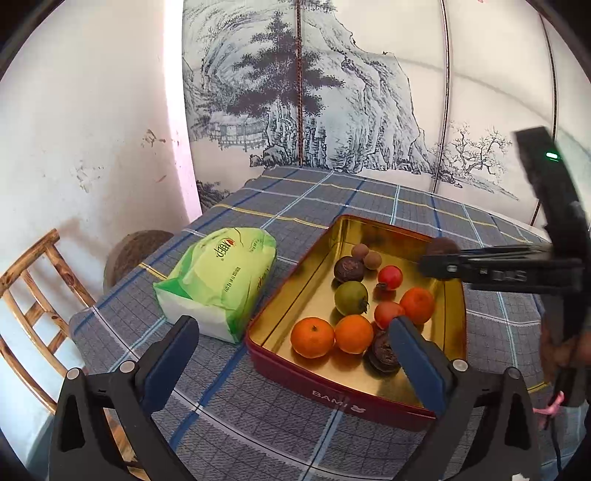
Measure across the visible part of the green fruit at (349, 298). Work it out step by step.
Actual size ≈ 3.3 cm
Edge pixels: (334, 298), (368, 298)
Size in pixels = 368 - 334 = 34 px
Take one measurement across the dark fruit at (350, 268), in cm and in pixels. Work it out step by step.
Actual size ≈ 3.6 cm
Edge pixels: (333, 270), (363, 267)
Size in pixels = √((363 - 333)² + (270 - 267)²) = 30 px
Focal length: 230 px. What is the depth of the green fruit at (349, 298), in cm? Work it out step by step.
Distance from the camera = focal length × actual size / size in pixels = 230 × 3.3 / 34 = 22.3 cm
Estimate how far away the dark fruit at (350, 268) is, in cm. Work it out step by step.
Distance from the camera = focal length × actual size / size in pixels = 230 × 3.6 / 30 = 27.6 cm
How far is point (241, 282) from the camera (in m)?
0.204
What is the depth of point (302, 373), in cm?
13.7
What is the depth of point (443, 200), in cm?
52.4
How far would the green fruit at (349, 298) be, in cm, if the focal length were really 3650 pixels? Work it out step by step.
Distance from the camera = focal length × actual size / size in pixels = 3650 × 3.3 / 34 = 354.3 cm
